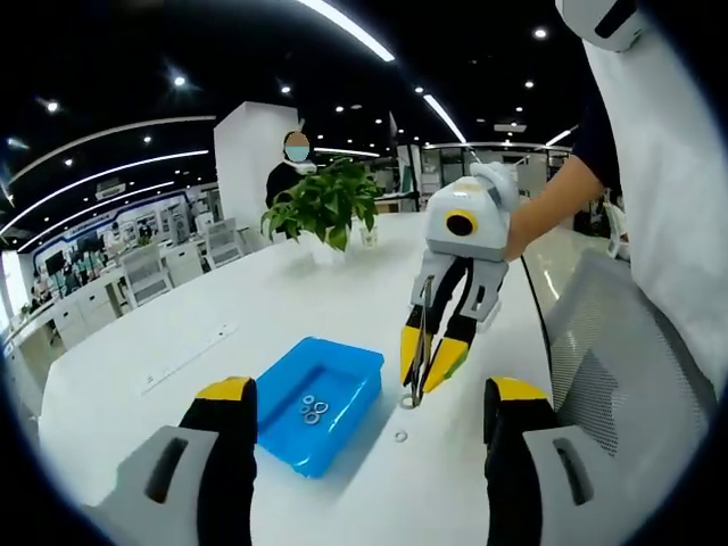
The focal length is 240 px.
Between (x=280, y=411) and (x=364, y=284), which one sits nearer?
(x=280, y=411)

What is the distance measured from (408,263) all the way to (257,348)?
1.610ft

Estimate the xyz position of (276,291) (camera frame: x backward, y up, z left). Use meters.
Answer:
(-0.627, -0.052, 0.250)

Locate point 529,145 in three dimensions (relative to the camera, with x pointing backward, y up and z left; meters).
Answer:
(-4.122, 3.018, -3.810)

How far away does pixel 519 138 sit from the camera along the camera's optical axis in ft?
14.04

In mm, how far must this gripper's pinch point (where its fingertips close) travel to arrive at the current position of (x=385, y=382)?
199

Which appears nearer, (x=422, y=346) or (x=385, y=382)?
(x=422, y=346)

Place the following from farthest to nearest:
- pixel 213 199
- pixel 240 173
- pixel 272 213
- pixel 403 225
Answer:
pixel 213 199, pixel 240 173, pixel 403 225, pixel 272 213

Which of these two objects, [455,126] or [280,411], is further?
[455,126]

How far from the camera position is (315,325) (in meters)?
0.45

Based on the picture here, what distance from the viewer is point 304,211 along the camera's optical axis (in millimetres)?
696

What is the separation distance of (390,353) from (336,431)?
0.18 metres

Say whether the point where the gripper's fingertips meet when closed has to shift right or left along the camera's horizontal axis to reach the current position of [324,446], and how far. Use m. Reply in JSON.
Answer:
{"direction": "left", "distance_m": 0.042}

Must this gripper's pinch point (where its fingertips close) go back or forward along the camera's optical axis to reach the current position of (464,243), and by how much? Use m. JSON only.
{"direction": "forward", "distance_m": 0.079}

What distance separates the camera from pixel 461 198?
0.564 feet

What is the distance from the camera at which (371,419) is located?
240mm

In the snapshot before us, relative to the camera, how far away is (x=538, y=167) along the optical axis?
421.0 centimetres

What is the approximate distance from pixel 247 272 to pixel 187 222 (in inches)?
108.47

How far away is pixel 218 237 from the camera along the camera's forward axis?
2430 millimetres

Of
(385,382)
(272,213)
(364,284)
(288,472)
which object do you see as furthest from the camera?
(272,213)

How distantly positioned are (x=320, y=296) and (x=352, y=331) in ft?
0.59

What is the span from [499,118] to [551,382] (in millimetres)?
5968

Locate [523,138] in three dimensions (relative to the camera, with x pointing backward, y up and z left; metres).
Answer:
(-4.227, 3.260, -3.769)

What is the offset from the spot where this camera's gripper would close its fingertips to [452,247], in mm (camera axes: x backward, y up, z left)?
(-91, 81, -72)

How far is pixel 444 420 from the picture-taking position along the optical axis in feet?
0.73

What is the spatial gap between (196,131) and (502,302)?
195.12 inches

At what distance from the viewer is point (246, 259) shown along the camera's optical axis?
3.363ft
